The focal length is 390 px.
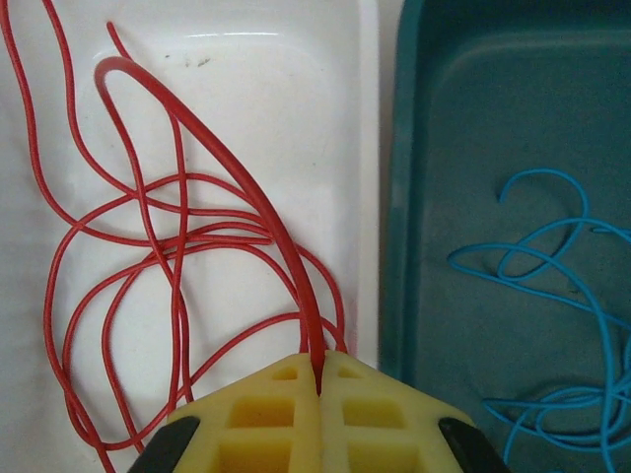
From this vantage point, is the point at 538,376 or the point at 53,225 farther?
the point at 53,225

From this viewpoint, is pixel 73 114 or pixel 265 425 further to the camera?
pixel 73 114

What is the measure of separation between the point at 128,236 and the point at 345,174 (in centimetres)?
10.8

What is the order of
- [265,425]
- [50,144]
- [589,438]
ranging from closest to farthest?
[265,425] < [589,438] < [50,144]

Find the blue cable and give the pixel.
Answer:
(542,172)

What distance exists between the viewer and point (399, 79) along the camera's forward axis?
0.111m

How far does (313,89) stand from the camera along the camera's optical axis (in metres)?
0.175

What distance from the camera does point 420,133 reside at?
16.7 centimetres

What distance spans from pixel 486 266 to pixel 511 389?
2.08 inches

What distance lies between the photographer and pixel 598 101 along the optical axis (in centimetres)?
16.1

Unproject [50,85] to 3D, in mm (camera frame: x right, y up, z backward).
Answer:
(-120, 69, -174)

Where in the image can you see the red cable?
(296, 276)

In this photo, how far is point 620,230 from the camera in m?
0.152

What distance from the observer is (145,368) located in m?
0.184

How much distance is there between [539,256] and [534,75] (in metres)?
0.077

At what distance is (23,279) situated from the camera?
171mm

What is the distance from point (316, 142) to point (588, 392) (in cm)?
15.6

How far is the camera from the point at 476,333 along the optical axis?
165mm

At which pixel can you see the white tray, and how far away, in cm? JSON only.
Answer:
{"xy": [296, 60], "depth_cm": 17.5}

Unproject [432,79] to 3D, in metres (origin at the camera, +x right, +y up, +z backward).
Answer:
(0.051, 0.067, -0.165)
